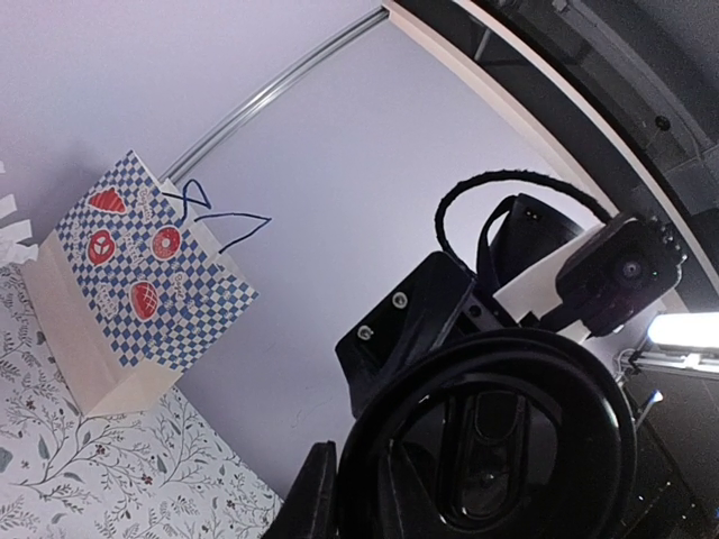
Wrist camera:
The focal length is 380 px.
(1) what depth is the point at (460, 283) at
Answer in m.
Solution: 0.148 m
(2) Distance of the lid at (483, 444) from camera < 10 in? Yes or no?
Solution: Yes
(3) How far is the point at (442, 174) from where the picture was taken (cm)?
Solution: 79.2 cm
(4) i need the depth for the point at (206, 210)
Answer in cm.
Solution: 78.4 cm
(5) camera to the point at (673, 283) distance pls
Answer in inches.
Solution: 4.5 in
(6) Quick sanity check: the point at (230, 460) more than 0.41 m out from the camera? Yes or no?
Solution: Yes
